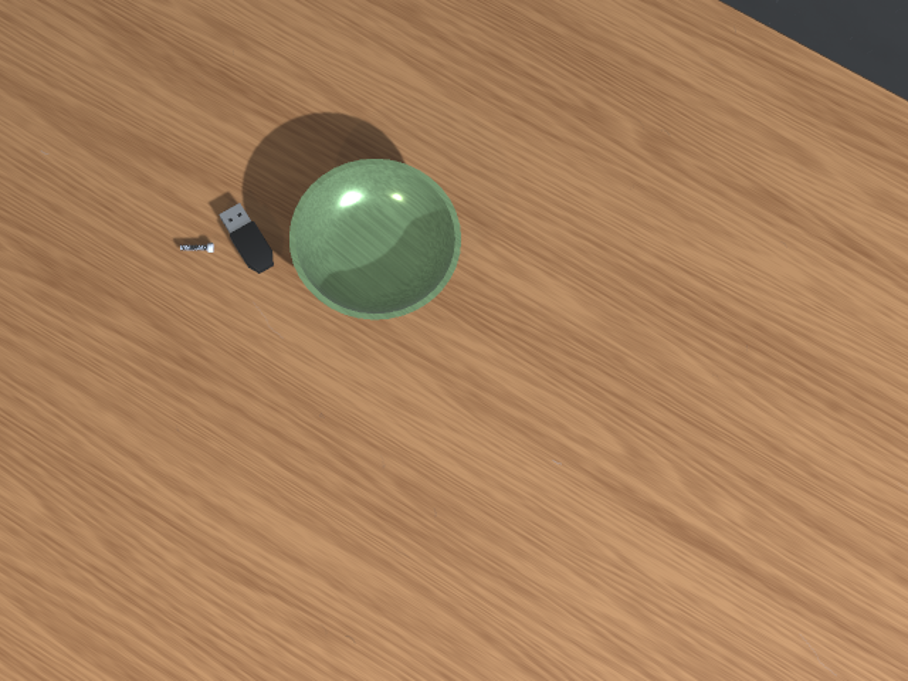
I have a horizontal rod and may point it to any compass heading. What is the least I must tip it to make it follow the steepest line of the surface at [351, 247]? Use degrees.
0
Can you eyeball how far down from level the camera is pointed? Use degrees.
73
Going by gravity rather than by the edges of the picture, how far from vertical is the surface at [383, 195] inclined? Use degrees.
47
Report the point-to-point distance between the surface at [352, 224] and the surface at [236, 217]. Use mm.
58
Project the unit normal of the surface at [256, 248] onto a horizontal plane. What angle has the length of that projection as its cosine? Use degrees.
90
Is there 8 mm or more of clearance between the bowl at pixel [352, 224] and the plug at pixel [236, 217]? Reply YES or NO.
YES
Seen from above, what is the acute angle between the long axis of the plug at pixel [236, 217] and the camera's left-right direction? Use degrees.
58
